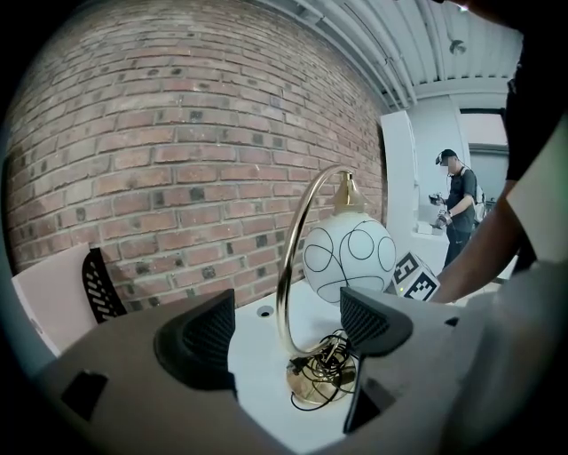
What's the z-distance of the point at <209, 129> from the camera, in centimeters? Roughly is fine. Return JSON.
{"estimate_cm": 31}

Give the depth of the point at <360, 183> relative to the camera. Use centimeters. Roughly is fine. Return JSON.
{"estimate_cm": 83}

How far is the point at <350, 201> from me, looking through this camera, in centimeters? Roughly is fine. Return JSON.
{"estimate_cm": 16}

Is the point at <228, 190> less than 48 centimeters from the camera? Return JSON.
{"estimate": true}

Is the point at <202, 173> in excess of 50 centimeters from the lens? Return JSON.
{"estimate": false}

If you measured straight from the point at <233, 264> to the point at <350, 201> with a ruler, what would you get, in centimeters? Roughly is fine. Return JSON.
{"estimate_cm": 39}

